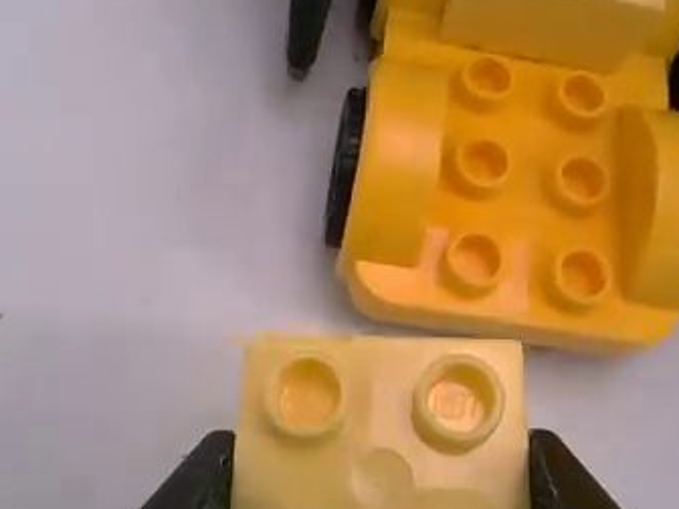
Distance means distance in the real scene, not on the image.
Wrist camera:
Between the spot at pixel 611,154 and the spot at pixel 589,106, what's the distance?
0.4in
Guess how far the spot at pixel 399,63 is from the lens.
4.9in
Tell me how far into the scene the spot at pixel 285,71 sits, measured from the camera.
6.0in
Please estimate how far the spot at pixel 296,164 lies from the spot at pixel 370,114.
1.2in
